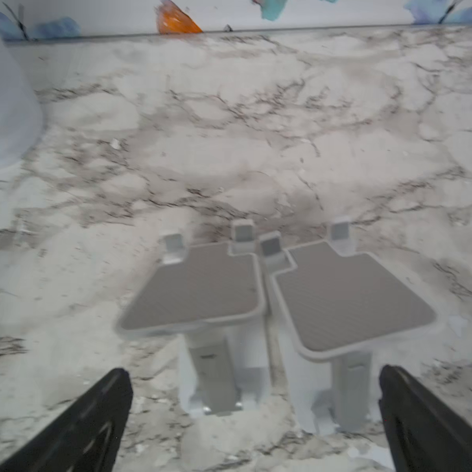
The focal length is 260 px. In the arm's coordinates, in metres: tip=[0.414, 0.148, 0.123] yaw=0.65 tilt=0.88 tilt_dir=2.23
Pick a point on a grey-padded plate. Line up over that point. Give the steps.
Grey-padded plate: at (347, 302)
Going straight down, the gripper lands at: (252, 371)
Gap right in the picture ≈ 0.048 m
Gap up in the picture ≈ 0.033 m
Picture right, in the arm's axes = (cos(yaw), sin(yaw)) = (cos(0.65), sin(0.65)) = (0.796, 0.605)
Picture up, in the arm's axes = (-sin(yaw), cos(yaw)) = (-0.605, 0.796)
Move = gap right × picture right + gap up × picture up = 0.048 × (0.796, 0.605) + 0.033 × (-0.605, 0.796) = (0.018, 0.055) m
Target = tip + move = (0.414, 0.148) + (0.018, 0.055) = (0.432, 0.203) m
Distance to move = √(0.018² + 0.055²) = 0.058 m
Lined up before moving (within 0.02 m)? 0.058 ≥ 0.02, so no
